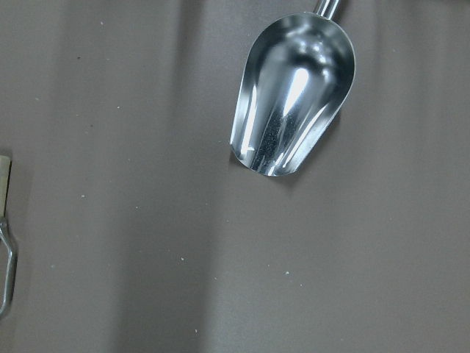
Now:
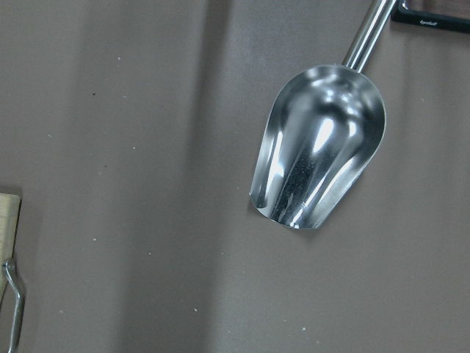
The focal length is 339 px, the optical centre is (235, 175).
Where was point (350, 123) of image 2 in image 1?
[323, 71]
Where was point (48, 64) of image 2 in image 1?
[33, 30]
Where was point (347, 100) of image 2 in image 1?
[320, 49]
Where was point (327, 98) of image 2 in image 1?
[301, 49]
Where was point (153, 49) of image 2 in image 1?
[134, 12]
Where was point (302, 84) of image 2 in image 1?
[276, 38]
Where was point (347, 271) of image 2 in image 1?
[326, 216]
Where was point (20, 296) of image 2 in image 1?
[12, 252]
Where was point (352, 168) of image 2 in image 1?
[326, 114]
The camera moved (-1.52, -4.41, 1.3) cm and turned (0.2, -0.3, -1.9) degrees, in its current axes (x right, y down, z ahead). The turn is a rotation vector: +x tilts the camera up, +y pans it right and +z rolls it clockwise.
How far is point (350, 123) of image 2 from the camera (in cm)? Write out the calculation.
Match in image 1: (323, 71)
Lens distortion: small
Corrected for the turn = (323, 71) rotated by (-0.2, 0.3, 1.9) degrees = (328, 75)
Shift in y = 75 - 123 = -48 px
Pixels from centre = 75 - 175 = -100 px
Depth = (focal length * move down - pixels from centre * move ahead) / shift = (339 * (-4.41) - (-100) * 1.3) / (-48) = (-1494.99 - (-130)) / (-48) = -1364.99 / (-48) = 28.4 cm
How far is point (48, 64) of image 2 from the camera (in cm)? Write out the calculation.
Match in image 1: (33, 30)
Lens distortion: small
Corrected for the turn = (33, 30) rotated by (-0.2, 0.3, 1.9) degrees = (41, 25)
Shift in y = 25 - 64 = -39 px
Pixels from centre = 25 - 175 = -150 px
Depth = (focal length * move down - pixels from centre * move ahead) / shift = (339 * (-4.41) - (-150) * 1.3) / (-39) = (-1494.99 - (-195)) / (-39) = -1299.99 / (-39) = 33.3 cm
